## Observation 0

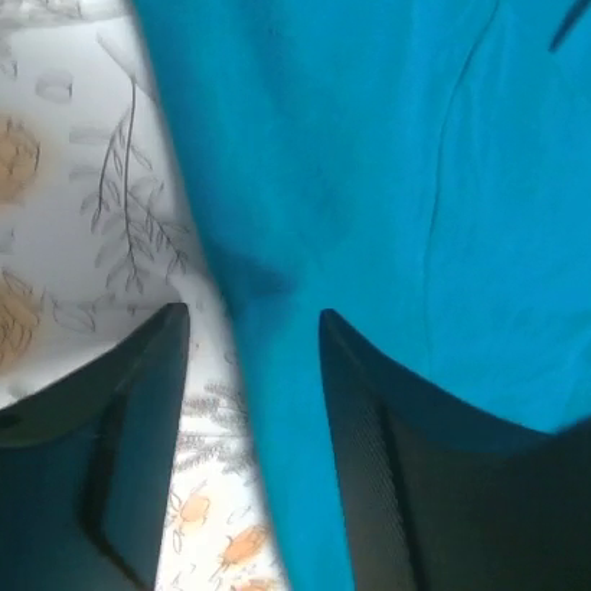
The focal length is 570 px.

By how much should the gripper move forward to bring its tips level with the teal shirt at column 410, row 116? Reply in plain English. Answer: Close to 45 millimetres.
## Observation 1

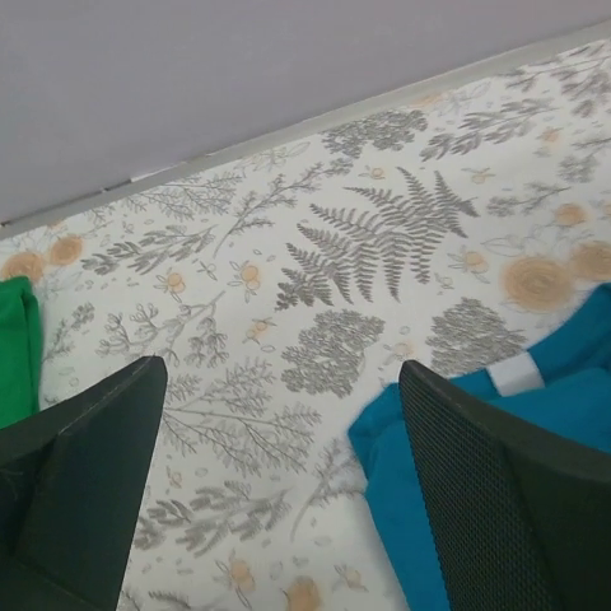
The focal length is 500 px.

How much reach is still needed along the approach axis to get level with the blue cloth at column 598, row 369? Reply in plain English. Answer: Roughly 62 millimetres.
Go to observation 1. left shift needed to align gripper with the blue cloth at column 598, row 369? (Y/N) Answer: N
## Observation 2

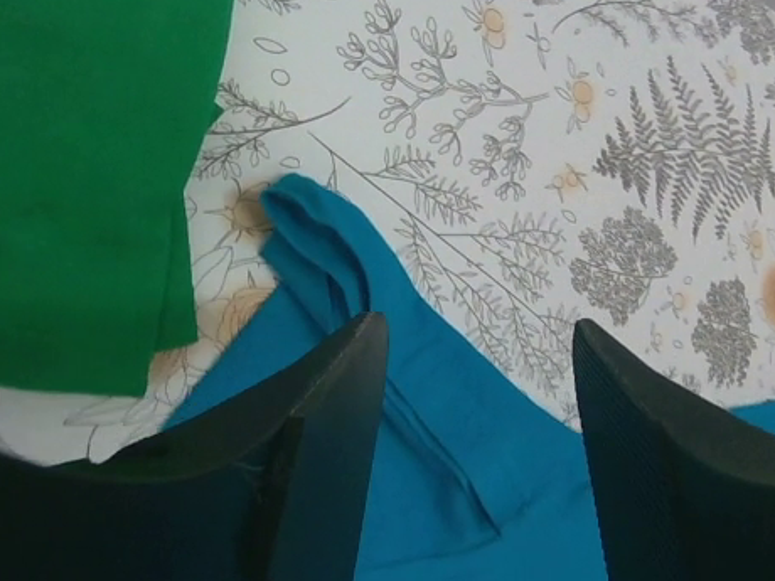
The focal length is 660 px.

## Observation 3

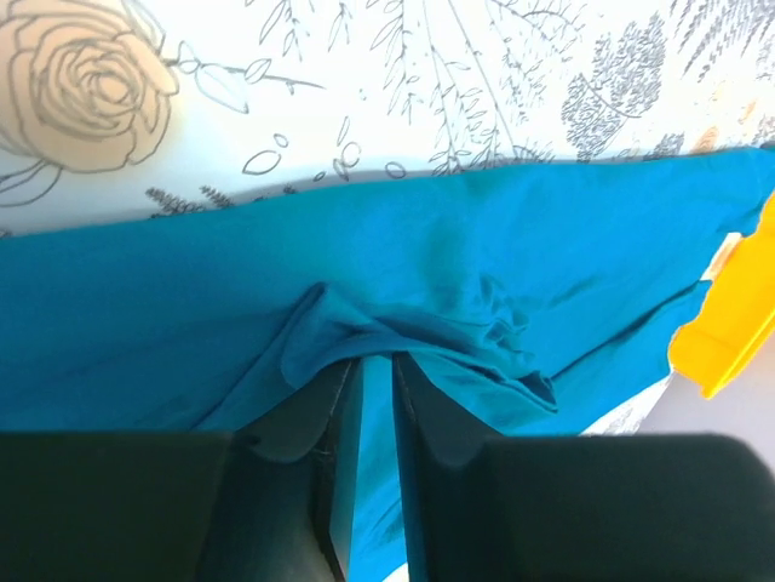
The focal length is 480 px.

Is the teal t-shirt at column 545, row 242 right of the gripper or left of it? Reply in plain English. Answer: Should be right.
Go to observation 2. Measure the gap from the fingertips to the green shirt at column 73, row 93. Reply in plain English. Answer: It measures 129 millimetres.
